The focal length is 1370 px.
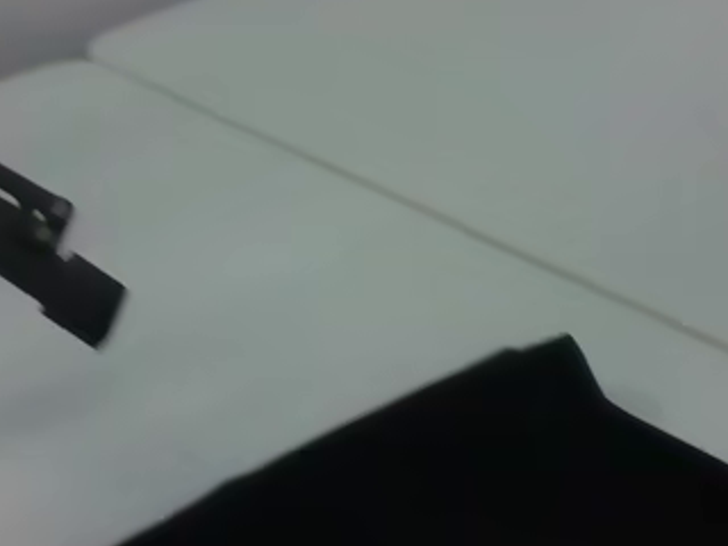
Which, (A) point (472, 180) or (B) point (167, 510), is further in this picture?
(A) point (472, 180)

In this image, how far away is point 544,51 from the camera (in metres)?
0.748

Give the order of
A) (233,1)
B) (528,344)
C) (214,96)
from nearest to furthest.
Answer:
(528,344), (214,96), (233,1)

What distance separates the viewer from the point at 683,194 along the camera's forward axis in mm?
594

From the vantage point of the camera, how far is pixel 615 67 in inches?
28.27

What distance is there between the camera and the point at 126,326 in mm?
563

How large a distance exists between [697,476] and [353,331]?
15.6cm

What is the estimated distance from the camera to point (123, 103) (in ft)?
2.535

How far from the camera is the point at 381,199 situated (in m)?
0.631

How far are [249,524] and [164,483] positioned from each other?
1.67 inches

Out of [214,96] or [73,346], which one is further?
[214,96]

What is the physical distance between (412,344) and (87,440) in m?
0.126

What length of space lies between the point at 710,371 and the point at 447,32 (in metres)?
0.360

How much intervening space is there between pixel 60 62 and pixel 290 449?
1.450 ft

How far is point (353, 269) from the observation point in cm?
57.9

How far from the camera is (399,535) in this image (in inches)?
16.77

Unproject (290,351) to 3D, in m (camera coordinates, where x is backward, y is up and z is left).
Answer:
(-0.530, -0.030, 0.029)

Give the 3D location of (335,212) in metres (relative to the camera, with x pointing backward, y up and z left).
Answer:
(-0.626, 0.027, 0.013)

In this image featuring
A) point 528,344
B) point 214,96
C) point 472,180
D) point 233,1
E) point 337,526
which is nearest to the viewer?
point 337,526

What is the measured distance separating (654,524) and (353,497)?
0.095 meters

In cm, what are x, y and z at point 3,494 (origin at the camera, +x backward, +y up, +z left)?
(-47.7, -7.7, 12.5)

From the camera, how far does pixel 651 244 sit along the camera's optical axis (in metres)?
0.563

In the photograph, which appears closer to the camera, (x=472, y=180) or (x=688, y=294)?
(x=688, y=294)
